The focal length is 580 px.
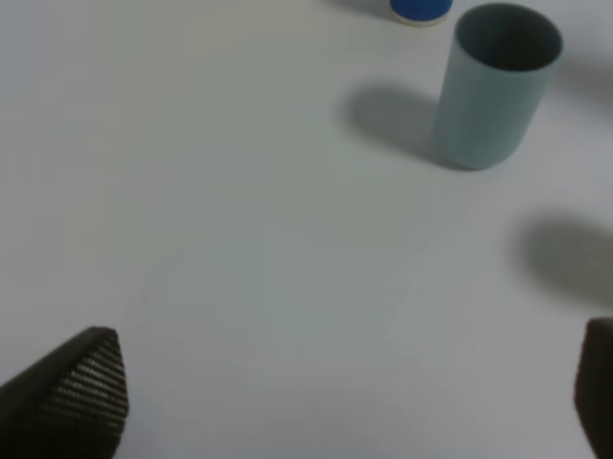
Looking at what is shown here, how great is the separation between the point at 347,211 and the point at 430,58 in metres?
0.178

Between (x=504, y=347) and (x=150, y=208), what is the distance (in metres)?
0.257

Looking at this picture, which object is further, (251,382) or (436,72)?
(436,72)

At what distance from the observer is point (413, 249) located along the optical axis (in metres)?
0.403

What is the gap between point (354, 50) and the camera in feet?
1.678

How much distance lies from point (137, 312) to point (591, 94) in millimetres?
395

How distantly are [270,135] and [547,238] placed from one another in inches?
8.55

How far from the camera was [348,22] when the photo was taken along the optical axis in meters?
0.531

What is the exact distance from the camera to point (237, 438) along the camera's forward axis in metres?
0.336

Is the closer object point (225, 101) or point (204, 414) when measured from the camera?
point (204, 414)

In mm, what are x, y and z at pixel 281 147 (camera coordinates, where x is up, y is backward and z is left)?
(61, -451, 19)

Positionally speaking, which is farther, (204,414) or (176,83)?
(176,83)

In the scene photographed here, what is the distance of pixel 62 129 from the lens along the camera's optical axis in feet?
1.509

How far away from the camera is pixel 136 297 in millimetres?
383

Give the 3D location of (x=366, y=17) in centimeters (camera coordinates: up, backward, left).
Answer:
(19.1, -53.6, -5.6)

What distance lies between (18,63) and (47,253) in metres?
0.198

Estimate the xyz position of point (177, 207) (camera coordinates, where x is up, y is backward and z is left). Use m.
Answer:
(0.013, -0.420, 0.092)

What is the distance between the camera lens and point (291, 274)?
39.2 cm

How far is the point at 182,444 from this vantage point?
0.334m

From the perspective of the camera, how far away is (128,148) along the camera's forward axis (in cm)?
45.0

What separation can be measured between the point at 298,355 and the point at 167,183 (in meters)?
0.164
